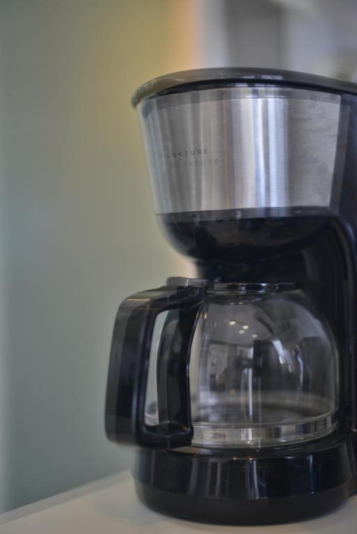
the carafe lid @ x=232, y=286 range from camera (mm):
803
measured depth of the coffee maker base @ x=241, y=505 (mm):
747
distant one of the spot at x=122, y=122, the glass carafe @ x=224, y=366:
spot at x=122, y=122
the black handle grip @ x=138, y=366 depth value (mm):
712
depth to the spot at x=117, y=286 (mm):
1021
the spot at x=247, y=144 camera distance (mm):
750
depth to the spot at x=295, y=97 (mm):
757
